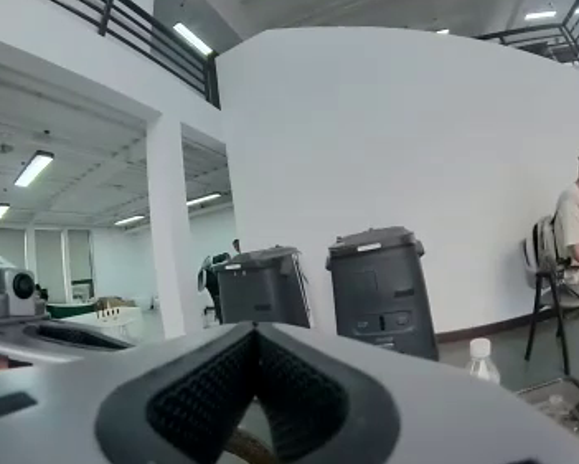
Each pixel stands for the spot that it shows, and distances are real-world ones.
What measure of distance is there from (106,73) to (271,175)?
1.648m

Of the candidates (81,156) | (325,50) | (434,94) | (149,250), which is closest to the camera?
(434,94)

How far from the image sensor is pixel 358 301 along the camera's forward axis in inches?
56.53

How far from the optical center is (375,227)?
6.772 feet

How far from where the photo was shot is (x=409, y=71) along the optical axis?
5.996 feet

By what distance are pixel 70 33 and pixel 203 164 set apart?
255.1 cm

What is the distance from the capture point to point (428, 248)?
75.97 inches

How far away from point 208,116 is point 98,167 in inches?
71.53

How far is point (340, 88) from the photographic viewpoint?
80.77 inches

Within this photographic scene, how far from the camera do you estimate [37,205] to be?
323.3cm

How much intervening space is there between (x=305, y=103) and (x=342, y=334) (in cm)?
196.5

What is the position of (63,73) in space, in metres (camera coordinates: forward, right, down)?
(0.955, -1.355, -0.927)

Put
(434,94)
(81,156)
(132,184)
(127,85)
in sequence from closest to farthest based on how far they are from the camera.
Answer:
1. (127,85)
2. (434,94)
3. (81,156)
4. (132,184)

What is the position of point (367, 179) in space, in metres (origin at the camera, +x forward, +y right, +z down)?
(2.055, 0.663, -0.435)

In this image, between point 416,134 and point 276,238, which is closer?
point 416,134

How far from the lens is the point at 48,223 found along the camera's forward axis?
3.810 meters

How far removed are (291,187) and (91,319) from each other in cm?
336.7

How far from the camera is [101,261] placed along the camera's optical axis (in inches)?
177.84

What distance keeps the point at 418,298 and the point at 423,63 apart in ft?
6.299

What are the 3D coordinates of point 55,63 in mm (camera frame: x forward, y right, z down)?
(866, -1345, -943)

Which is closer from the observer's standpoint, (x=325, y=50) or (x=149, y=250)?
(x=325, y=50)

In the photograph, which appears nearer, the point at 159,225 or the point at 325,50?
the point at 159,225

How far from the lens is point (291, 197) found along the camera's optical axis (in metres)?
2.302
